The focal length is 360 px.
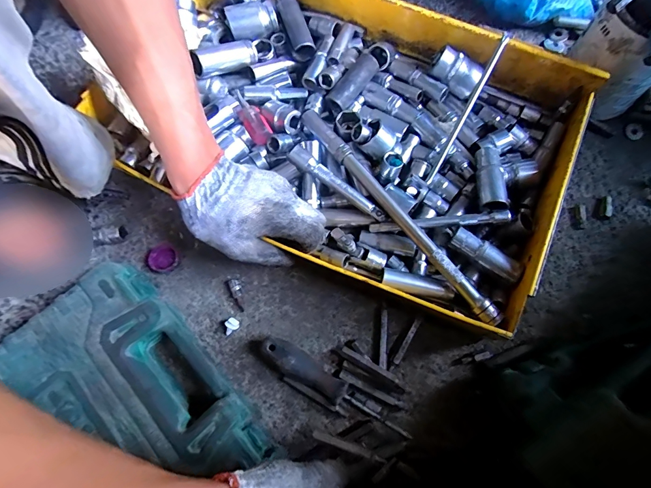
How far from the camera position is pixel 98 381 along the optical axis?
0.360m

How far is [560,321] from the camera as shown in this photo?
37.4cm

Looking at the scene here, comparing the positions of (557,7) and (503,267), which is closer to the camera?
(503,267)

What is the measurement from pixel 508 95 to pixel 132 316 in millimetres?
495

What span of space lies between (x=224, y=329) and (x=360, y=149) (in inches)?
9.88

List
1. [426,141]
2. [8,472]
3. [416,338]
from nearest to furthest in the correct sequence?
[8,472] < [416,338] < [426,141]

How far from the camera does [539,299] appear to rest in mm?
390

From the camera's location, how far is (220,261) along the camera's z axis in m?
0.425

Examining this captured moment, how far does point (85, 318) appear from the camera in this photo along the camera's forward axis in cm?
37.8

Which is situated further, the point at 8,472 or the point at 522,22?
the point at 522,22

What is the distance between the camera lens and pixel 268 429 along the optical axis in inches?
15.11

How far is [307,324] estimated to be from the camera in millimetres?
406

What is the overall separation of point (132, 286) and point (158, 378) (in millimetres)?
93

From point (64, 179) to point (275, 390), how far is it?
0.286m

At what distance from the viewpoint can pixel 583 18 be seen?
1.480 feet

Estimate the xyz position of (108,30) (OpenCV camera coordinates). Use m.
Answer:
(-0.157, -0.158, 0.277)

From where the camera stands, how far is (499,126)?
1.390ft

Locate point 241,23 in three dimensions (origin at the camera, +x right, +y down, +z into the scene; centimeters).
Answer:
(-10.2, -27.7, 45.2)

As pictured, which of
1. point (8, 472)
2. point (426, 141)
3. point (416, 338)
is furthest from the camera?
point (426, 141)

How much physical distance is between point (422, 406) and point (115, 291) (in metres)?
0.323

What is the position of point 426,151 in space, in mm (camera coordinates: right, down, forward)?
(124, -114, 425)

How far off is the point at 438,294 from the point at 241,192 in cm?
22.2
